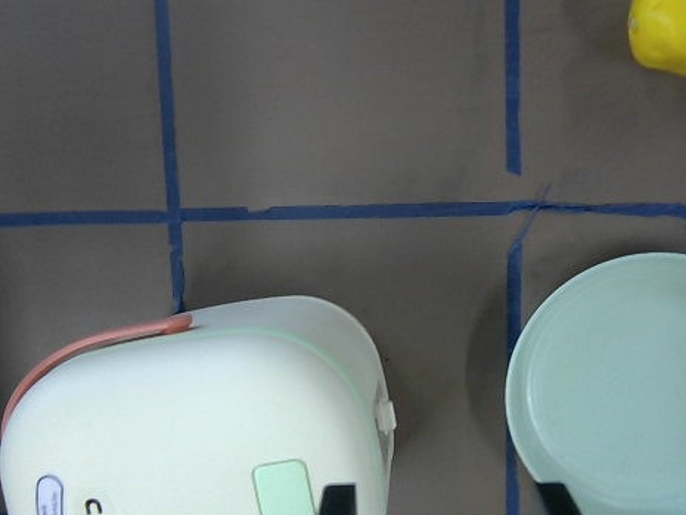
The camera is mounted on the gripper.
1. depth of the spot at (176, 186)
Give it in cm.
51.2 cm
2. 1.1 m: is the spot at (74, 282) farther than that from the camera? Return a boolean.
false
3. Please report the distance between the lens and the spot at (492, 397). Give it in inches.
19.6 in
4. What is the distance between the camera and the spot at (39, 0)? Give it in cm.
50.9 cm
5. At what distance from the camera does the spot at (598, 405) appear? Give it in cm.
47.9 cm
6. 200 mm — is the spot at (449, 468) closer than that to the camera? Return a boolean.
false
